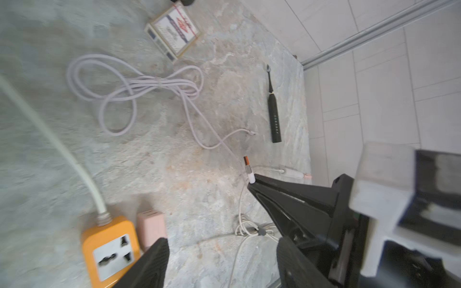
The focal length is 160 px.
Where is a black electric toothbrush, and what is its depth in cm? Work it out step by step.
Location: (274, 121)
Endpoints: (267, 65), (277, 142)
Apparent size = √((277 - 267)² + (142 - 65)²) = 78 px
Actual size ≈ 21.8 cm
Depth = focal length · actual size / apparent size = 160 · 21.8 / 78 = 44.7 cm
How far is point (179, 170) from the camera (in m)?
0.266
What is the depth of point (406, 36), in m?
0.506
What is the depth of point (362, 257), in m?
0.118
